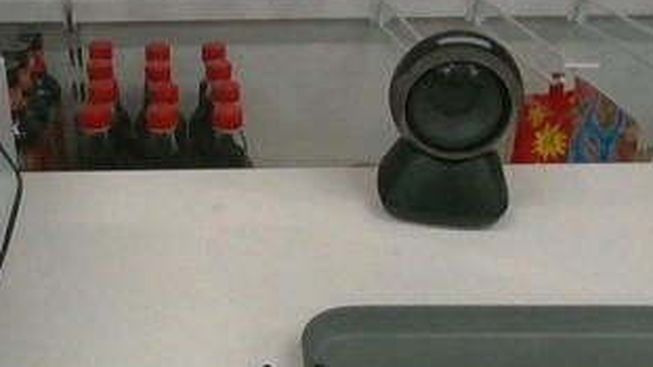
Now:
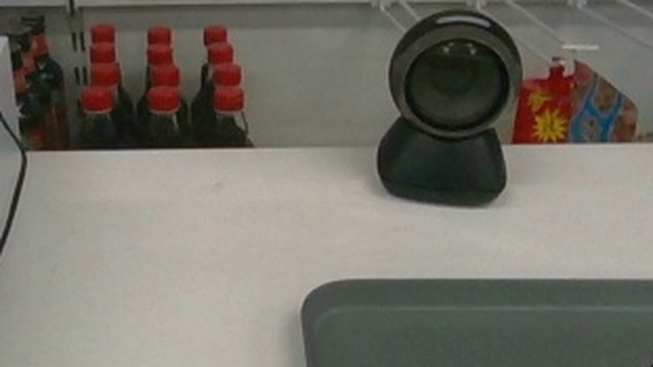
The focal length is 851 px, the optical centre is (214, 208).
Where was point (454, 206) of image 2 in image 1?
[456, 228]
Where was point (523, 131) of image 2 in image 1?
[524, 146]
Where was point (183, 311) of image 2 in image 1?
[182, 337]
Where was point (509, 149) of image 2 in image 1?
[510, 169]
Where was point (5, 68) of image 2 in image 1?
[1, 88]
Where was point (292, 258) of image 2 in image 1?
[292, 283]
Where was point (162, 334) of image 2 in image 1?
[160, 362]
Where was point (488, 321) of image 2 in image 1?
[491, 348]
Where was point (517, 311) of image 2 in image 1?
[521, 337]
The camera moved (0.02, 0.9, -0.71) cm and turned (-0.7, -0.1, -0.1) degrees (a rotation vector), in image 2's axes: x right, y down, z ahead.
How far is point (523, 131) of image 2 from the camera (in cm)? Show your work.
Same point in image 1: (524, 146)
Lens distortion: small
With the camera's turn undone = (524, 146) rotated by (0.7, 0.1, 0.1) degrees = (526, 136)
Shift in y = 136 − 131 = 5 px, too small to triangulate
Depth by eye ≈ 112.2 cm
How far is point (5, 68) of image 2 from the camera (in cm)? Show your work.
Same point in image 1: (1, 88)
Lens distortion: small
With the camera's turn undone = (1, 88) rotated by (0.7, 0.1, 0.1) degrees = (2, 77)
Shift in y = 77 − 68 = 9 px, too small to triangulate
Depth by eye ≈ 58.9 cm
